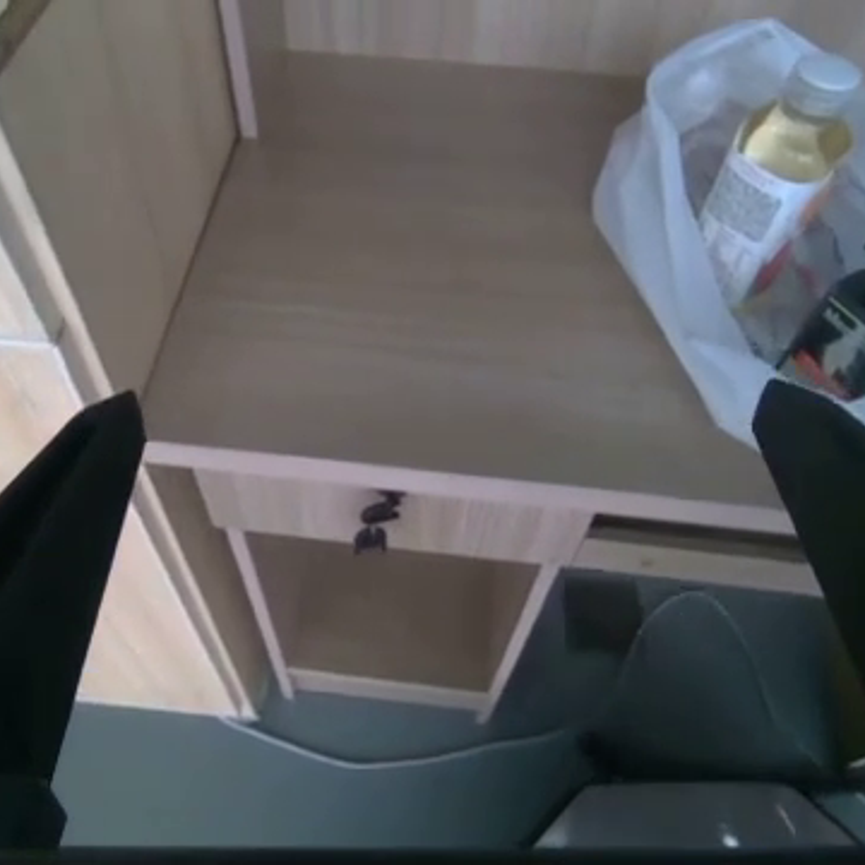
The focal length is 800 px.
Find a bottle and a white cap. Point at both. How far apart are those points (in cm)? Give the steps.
Bottle: pixel (791, 145), depth ≈ 46.4 cm
White cap: pixel (822, 82), depth ≈ 43.9 cm
Offset in the image plane ≈ 2.6 cm
Depth offset = 46.4 - 43.9 = 2.5 cm
Total distance = sqrt(offset in the image plane^2 + depth offset^2) = sqrt(2.6^2 + 2.5^2) = 3.6 cm
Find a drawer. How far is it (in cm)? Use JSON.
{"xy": [272, 505], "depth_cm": 57.6}
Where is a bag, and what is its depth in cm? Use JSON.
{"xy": [717, 80], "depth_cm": 55.5}
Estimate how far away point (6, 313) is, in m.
0.39
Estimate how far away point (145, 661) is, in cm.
84.0
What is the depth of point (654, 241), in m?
0.52
